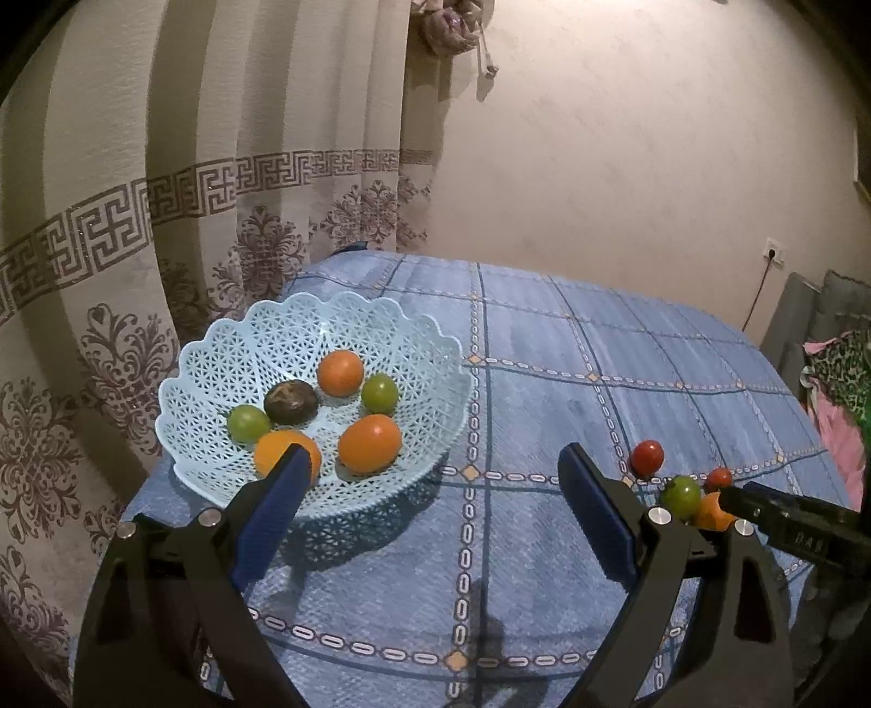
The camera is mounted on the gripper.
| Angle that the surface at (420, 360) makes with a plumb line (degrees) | 36 |
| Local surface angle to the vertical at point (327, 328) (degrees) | 41 |
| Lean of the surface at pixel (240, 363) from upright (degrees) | 43 |
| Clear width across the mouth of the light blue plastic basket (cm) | 20.7 |
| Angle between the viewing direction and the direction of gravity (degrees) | 54 |
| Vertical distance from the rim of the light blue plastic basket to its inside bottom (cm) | 5.2 |
